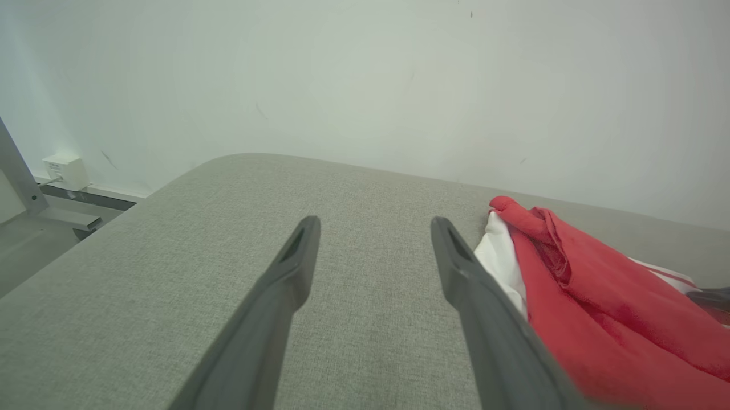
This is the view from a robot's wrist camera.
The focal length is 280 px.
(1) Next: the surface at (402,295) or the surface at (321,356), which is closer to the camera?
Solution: the surface at (321,356)
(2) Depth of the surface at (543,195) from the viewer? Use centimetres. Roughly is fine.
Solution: approx. 60 cm
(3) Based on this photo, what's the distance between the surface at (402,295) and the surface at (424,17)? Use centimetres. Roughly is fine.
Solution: approx. 49 cm
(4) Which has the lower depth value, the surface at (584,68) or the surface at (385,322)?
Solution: the surface at (385,322)
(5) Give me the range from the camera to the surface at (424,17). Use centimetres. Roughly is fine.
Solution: approx. 47 cm
